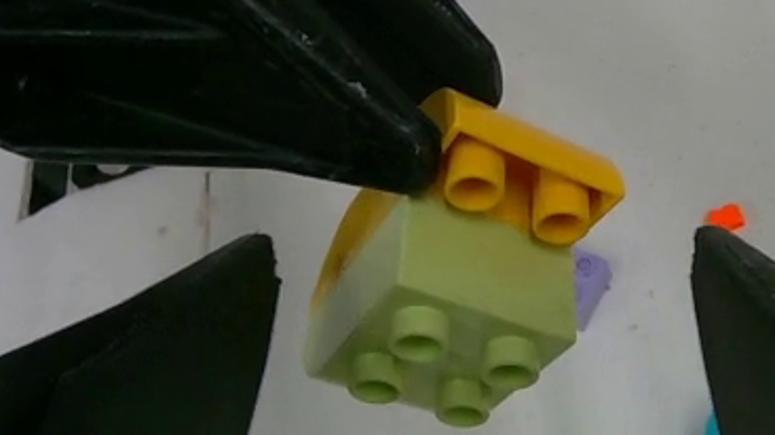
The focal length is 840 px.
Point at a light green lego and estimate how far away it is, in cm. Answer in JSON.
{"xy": [446, 315], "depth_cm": 12.5}
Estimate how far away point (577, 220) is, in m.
0.136
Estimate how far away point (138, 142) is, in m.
0.140
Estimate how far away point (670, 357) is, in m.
0.376
